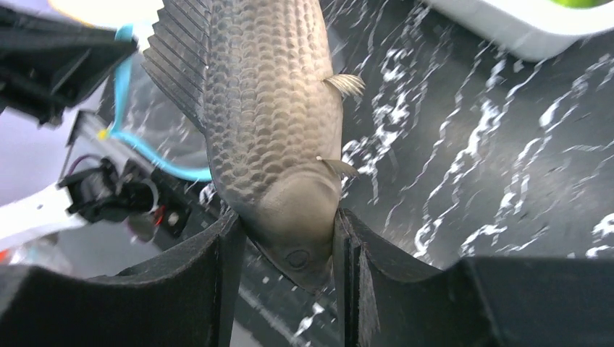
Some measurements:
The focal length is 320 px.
What distance is the point at (530, 18) from the camera at? Round it. Say it as you would aloud.
=> twenty-three centimetres
What distance is the point at (106, 182) from the camera at? Round it. Say it as you would aloud.
=> forty-nine centimetres
What distance is the point at (484, 243) from the camera at? Round it. Say it as you would aloud.
=> thirty-six centimetres
